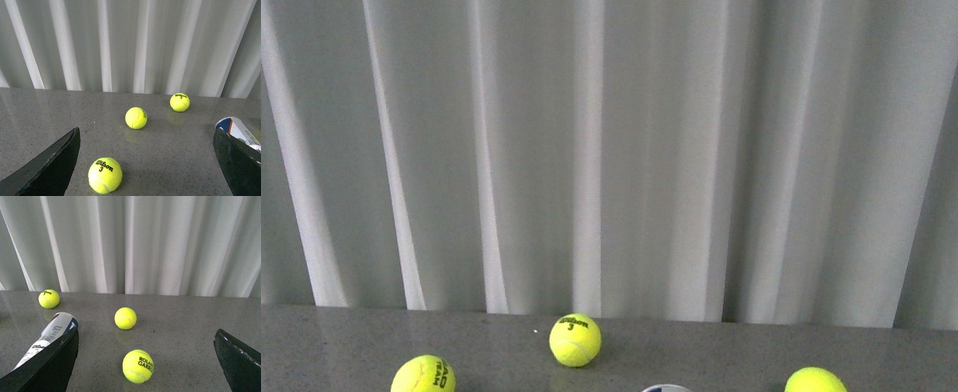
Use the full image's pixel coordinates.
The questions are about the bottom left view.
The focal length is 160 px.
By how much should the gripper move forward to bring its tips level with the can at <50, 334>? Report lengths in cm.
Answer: 19.7 centimeters
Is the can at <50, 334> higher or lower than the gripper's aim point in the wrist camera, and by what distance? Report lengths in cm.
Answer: down: 19.0 centimeters
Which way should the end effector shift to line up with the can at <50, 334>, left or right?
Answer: left
